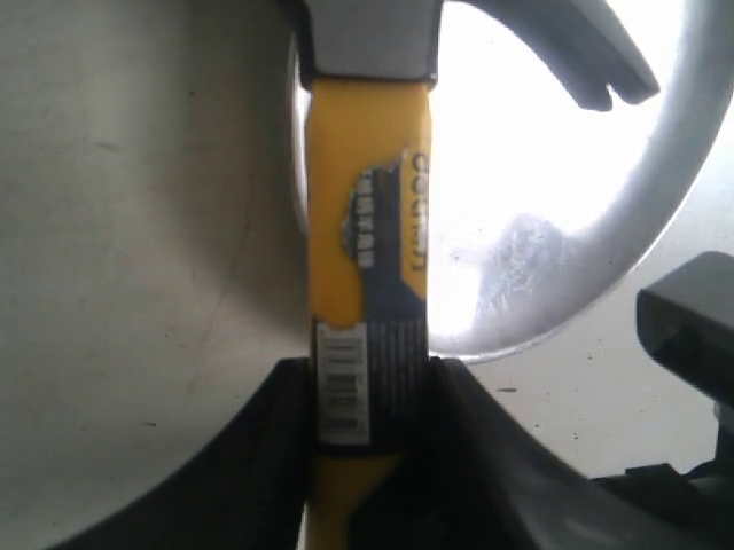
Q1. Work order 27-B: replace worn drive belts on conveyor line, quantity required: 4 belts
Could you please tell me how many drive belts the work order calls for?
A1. The work order calls for 4 belts.

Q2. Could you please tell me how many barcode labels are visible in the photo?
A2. There is one barcode label visible.

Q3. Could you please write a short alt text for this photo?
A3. A gripper holds a tool with a yellow and black handle above a round, shiny metal surface.

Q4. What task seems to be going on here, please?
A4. Picking up or moving a hammer

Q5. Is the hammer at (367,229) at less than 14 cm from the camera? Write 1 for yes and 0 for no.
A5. 1

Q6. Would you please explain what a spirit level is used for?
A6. A spirit level is used to check whether a surface is perfectly horizontal or vertical.

